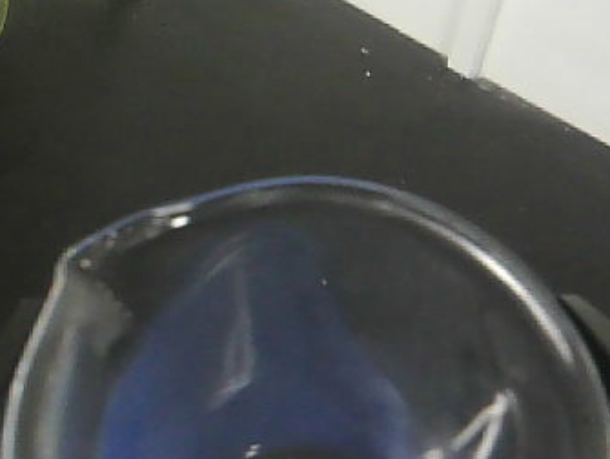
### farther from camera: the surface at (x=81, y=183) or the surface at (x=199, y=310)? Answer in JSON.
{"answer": "surface at (x=81, y=183)"}

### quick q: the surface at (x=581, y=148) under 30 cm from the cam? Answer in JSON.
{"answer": false}

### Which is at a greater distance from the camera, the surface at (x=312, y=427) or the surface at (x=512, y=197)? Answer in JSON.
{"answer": "surface at (x=512, y=197)"}

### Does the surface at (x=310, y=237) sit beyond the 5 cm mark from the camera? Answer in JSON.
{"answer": true}

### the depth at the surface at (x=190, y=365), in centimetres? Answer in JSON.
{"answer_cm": 11.9}

